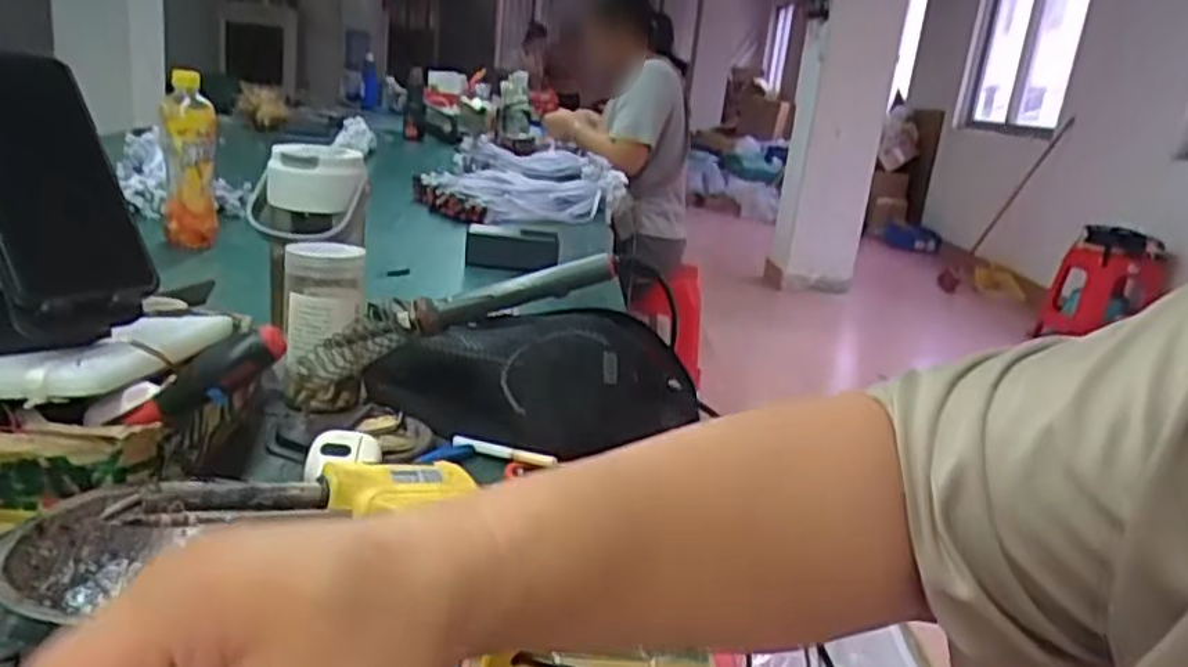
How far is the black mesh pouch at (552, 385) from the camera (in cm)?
64.0
